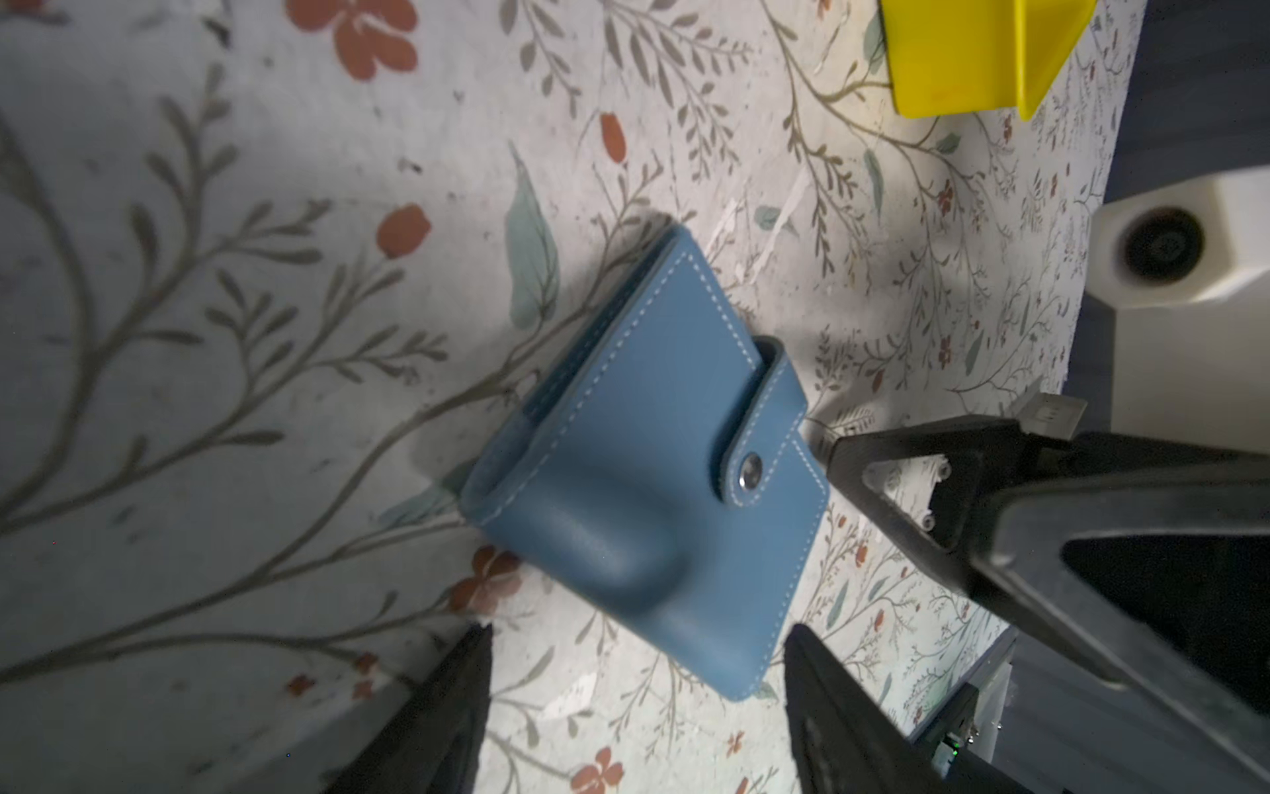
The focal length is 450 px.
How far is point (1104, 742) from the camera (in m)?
0.480
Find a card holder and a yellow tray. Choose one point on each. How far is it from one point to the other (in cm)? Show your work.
Card holder: pixel (646, 481), depth: about 9.4 cm
Yellow tray: pixel (964, 61), depth: about 14.2 cm
Gap in the image plane: about 15.7 cm
Depth gap = 14.2 - 9.4 = 4.8 cm
Total distance = sqrt(gap in the image plane^2 + depth gap^2) = sqrt(15.7^2 + 4.8^2) = 16.4 cm
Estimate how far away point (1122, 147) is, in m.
0.477
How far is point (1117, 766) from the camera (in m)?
0.472
